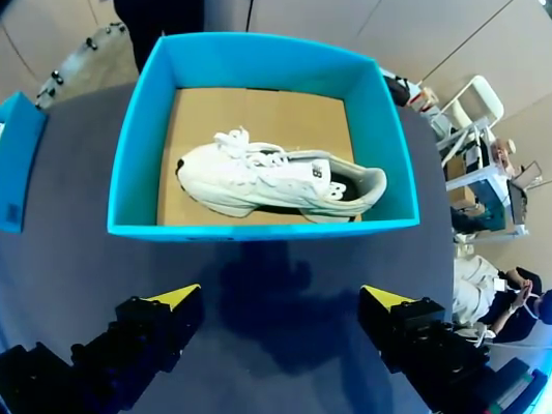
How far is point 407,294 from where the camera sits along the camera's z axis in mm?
375

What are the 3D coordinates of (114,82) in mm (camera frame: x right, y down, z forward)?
(-1220, -939, 1098)

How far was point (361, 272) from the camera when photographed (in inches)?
14.36

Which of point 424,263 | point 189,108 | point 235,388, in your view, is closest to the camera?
point 235,388

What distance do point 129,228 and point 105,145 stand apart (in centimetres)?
27.5

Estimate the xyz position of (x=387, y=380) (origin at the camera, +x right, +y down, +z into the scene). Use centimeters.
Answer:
(25.1, 39.4, 32.8)

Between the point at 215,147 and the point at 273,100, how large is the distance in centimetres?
18.1

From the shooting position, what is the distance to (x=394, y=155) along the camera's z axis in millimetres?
291

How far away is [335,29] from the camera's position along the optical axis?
3.785 ft

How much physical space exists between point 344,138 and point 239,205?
259 mm

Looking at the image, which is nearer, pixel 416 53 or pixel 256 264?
pixel 256 264

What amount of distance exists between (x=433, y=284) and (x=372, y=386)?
0.28m

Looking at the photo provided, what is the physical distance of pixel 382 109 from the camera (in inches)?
11.91

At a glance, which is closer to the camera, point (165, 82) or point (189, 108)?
point (165, 82)

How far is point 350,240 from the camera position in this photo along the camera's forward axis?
372mm

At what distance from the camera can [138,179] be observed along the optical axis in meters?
0.24

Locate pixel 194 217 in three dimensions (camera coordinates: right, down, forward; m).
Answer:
(-0.128, 0.017, 0.325)

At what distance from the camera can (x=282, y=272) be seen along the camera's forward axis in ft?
1.11

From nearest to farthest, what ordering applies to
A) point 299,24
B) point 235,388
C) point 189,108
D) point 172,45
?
point 172,45
point 235,388
point 189,108
point 299,24

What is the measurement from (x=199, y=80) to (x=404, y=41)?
1.75 meters

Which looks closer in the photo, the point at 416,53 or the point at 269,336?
the point at 269,336

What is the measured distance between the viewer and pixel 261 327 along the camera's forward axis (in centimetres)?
31.3

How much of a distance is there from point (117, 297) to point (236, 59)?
45.2 centimetres
